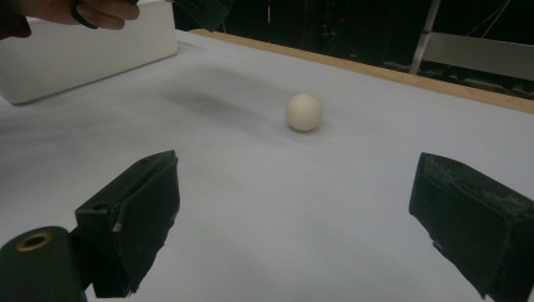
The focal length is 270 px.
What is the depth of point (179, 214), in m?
0.213
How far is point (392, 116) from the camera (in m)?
0.324
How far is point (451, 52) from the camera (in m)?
1.457
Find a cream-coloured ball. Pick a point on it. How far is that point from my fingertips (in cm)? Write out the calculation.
Where the fingertips would meet: at (288, 166), depth ~ 11.2 cm
Cream-coloured ball: at (305, 106), depth ~ 27.8 cm
Forward = object depth - fingertip depth = 27.8 - 11.2 = 16.6 cm
Right of the fingertips ~ 3.1 cm
Down from the fingertips ~ -5.2 cm
Total distance = sqrt(forward**2 + right**2 + down**2) = sqrt(16.6**2 + 3.1**2 + (-5.2)**2) = 17.7 cm
